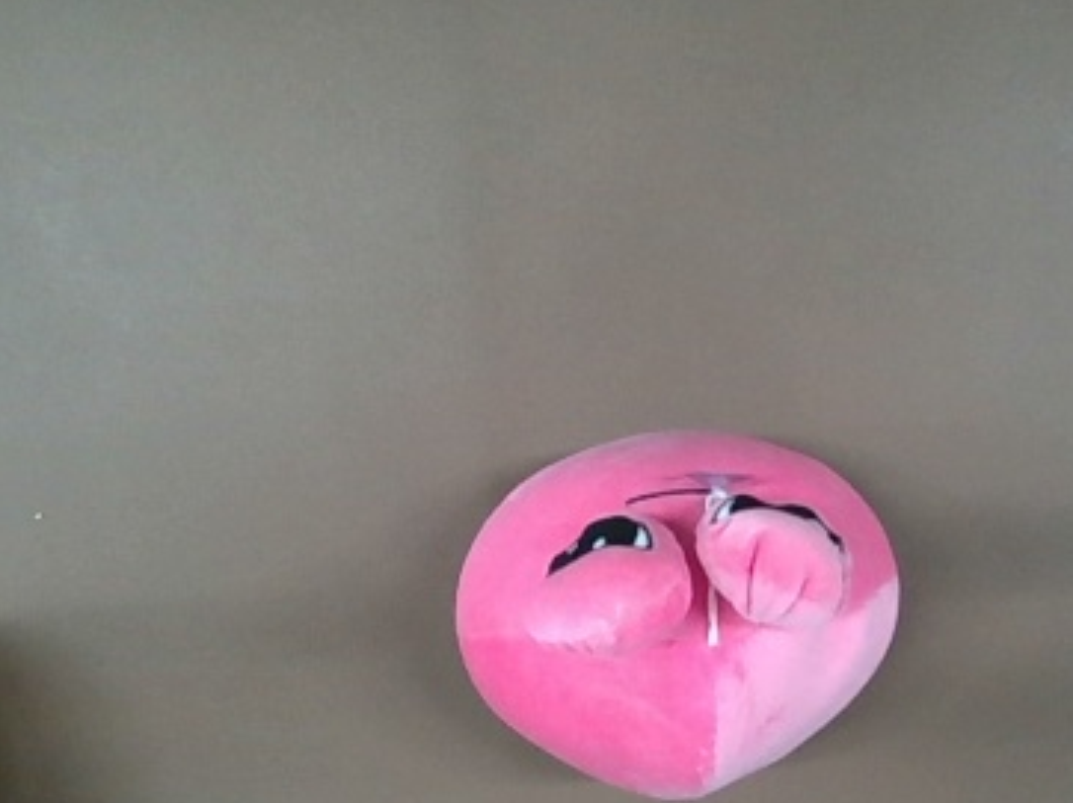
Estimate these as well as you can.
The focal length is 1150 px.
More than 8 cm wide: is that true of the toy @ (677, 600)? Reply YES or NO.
YES
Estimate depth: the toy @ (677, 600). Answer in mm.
386
